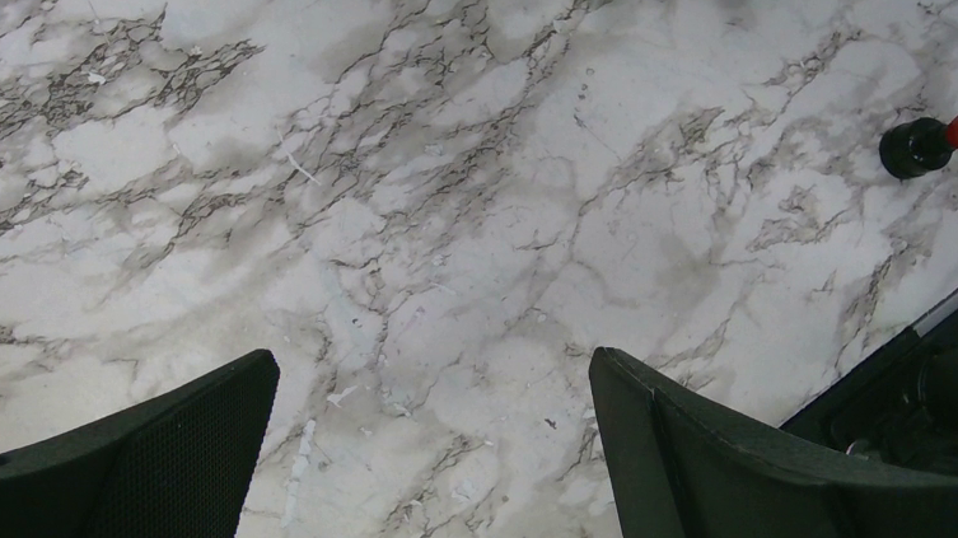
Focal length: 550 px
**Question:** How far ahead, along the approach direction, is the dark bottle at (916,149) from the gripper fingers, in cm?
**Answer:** 24.3cm

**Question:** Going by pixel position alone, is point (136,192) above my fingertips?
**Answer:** yes

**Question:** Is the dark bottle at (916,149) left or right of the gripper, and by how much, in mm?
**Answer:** right by 336mm

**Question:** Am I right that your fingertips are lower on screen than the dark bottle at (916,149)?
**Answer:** yes

